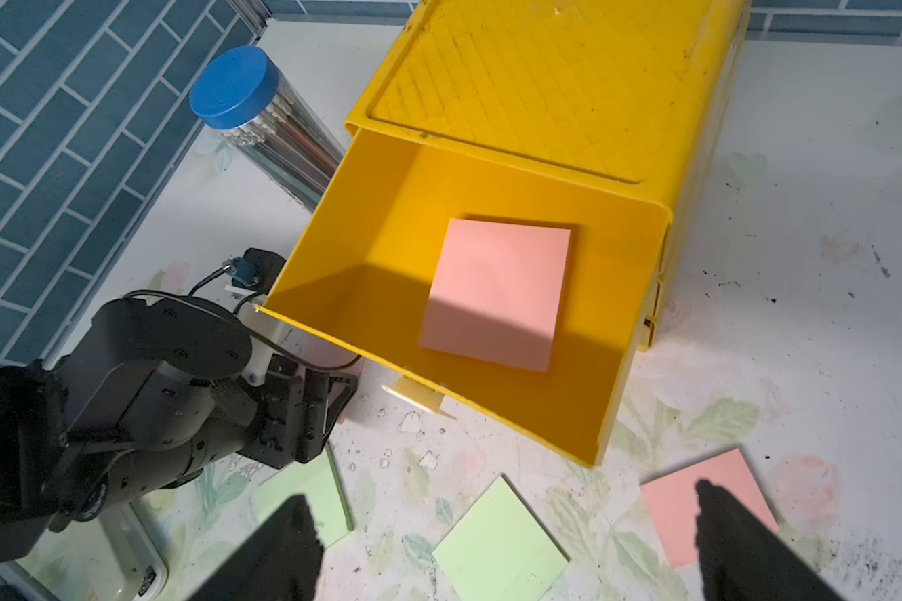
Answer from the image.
1. Would an arrow drawn from the gripper pointing toward the blue lid aim to the right or left?
left
2. If the arm picks up objects in order from the right of the image to the left, which does it grab first, the blue lid or the light green sticky note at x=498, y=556?
the light green sticky note
3. Reading the picture upward from its lower edge, which comes last, the blue lid or the light green sticky note?
the blue lid
